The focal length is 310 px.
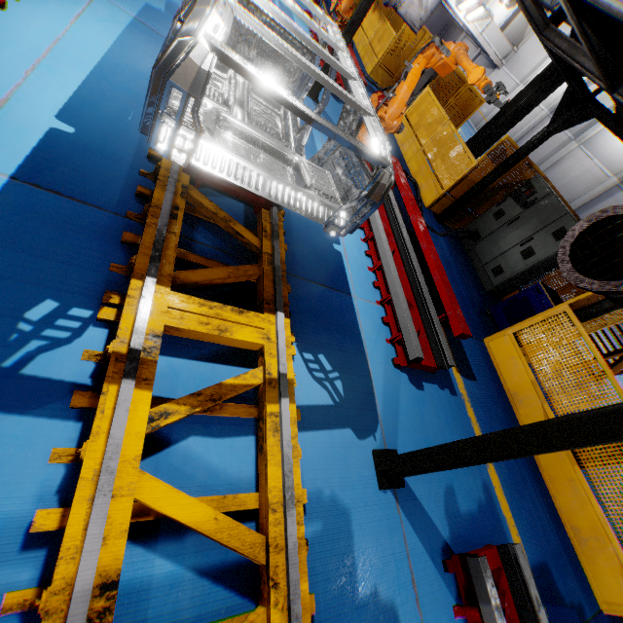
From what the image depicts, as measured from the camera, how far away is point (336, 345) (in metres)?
3.72

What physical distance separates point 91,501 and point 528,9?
8.10 metres

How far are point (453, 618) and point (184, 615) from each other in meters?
2.48

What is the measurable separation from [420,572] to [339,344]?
2302 millimetres

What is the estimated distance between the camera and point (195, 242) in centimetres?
325

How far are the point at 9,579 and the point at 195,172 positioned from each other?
11.0 ft

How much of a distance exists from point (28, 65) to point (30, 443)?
3.70 m

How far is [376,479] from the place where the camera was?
10.2ft

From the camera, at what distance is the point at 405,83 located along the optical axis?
5551 mm

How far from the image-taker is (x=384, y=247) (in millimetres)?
4887

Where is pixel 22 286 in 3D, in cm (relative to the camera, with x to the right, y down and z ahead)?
(-202, -17, 218)

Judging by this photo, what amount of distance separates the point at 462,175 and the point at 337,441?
7.35m

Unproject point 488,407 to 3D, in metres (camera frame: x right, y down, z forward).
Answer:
(2.88, 1.56, 5.07)

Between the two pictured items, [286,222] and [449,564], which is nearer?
[449,564]

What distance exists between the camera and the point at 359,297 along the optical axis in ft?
14.8

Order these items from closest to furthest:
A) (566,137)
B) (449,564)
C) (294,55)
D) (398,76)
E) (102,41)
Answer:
(294,55), (449,564), (102,41), (398,76), (566,137)

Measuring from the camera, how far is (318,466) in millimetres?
2809

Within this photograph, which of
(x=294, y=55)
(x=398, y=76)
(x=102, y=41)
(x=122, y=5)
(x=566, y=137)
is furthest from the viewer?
(x=566, y=137)

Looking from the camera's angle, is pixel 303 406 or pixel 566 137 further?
pixel 566 137

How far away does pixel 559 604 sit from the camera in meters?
3.74

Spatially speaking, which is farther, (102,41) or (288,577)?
(102,41)

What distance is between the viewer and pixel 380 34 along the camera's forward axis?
12609 millimetres

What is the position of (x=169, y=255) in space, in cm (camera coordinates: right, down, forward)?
(-124, -49, 273)
